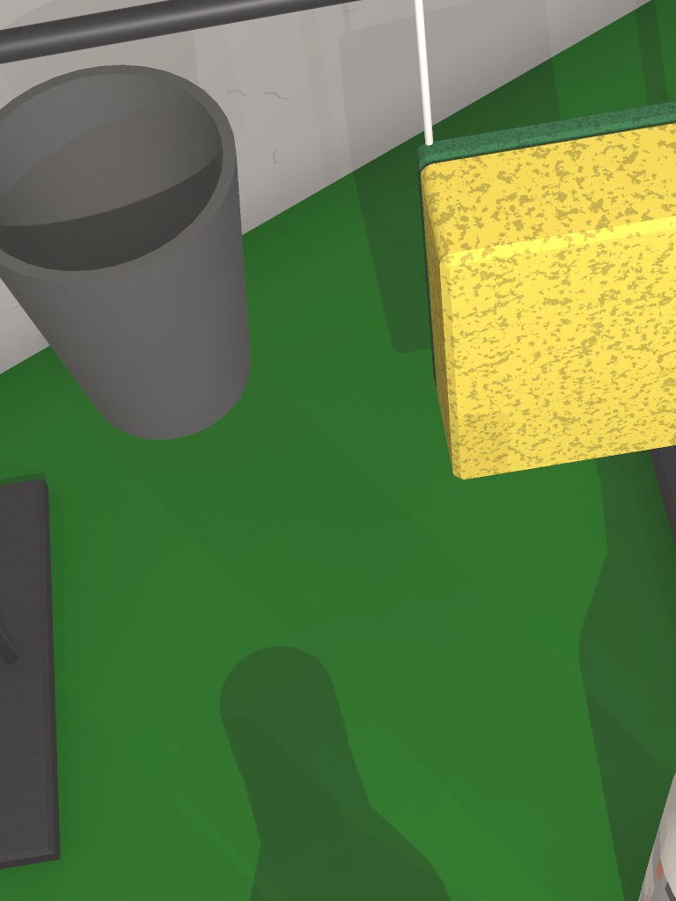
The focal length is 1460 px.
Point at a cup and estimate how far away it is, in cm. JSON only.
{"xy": [115, 204], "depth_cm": 38.4}
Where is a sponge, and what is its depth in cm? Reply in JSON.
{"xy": [553, 289], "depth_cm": 35.1}
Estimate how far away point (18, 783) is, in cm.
54.5
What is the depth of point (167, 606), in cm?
58.9
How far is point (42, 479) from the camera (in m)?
0.614
